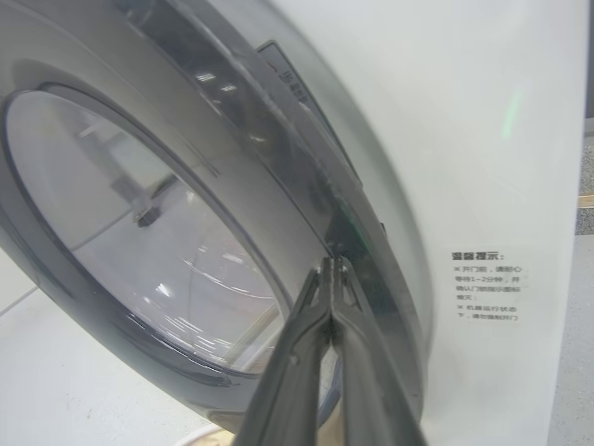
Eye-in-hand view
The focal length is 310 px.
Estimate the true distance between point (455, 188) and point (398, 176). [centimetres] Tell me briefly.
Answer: It comes to 3.0 centimeters.
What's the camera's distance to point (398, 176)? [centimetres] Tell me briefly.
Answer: 16.0 centimeters or so.
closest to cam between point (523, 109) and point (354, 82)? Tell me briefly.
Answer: It's point (523, 109).
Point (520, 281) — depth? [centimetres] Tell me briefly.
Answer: That's 15.5 centimeters.
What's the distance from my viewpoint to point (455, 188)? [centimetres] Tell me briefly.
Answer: 14.8 centimeters from the camera.
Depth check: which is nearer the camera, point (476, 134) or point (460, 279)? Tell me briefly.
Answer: Going with point (476, 134).
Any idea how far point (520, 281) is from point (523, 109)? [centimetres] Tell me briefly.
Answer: 9.4 centimeters
